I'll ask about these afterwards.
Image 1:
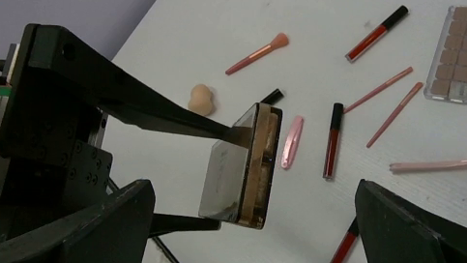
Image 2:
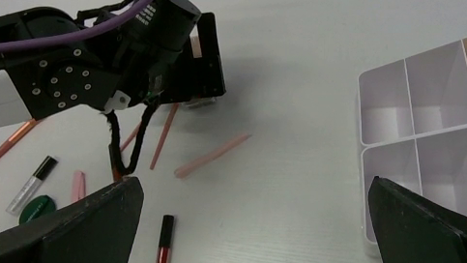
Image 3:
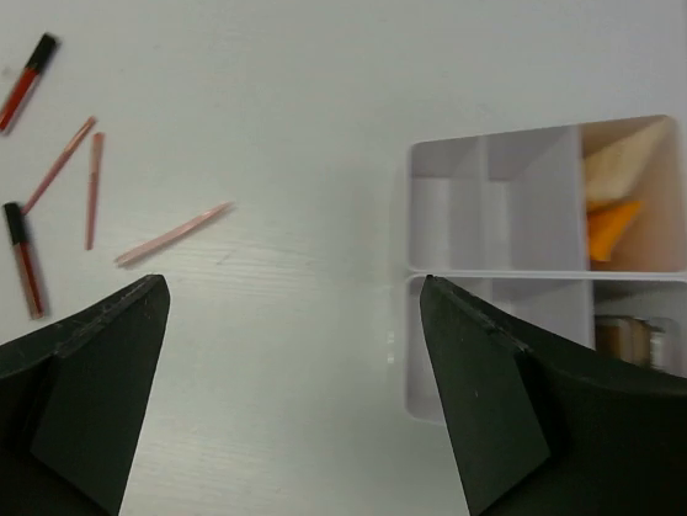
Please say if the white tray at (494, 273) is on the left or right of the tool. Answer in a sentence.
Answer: The white tray at (494, 273) lies to the gripper's right.
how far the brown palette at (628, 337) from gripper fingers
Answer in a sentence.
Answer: Measured at the fingertips, my distance to the brown palette at (628, 337) is 8.2 inches.
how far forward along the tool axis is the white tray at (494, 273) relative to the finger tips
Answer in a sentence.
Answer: Projected onto the approach axis, the distance from the fingertips to the white tray at (494, 273) comes to 3.5 inches.
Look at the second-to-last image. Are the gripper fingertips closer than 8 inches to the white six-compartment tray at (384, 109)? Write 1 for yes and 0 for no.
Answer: 0
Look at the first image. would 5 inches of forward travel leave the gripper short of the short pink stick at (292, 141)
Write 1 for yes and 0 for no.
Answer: 1
